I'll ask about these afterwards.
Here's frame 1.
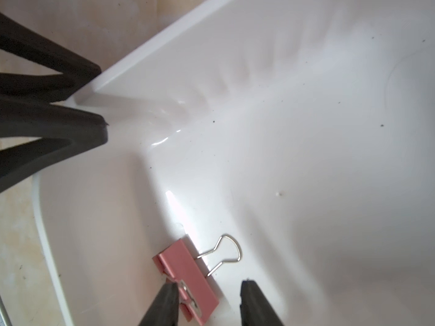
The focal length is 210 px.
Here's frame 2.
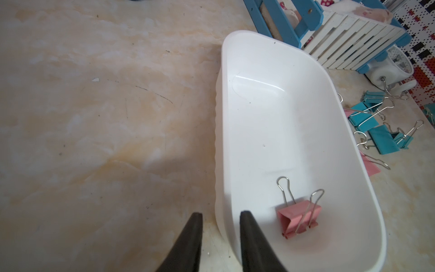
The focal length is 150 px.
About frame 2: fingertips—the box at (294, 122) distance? 8.0 in.
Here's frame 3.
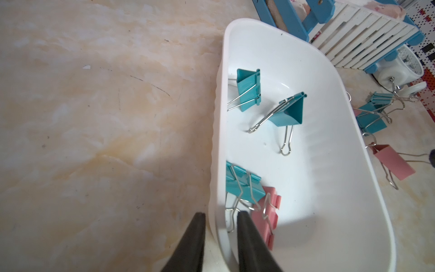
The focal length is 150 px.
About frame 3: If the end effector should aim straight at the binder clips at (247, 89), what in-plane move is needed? Right 1.3 in, then up 2.0 in.
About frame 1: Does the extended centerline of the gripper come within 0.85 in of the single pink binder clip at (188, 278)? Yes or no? No.
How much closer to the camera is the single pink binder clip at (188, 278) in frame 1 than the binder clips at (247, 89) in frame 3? 1.3 in.
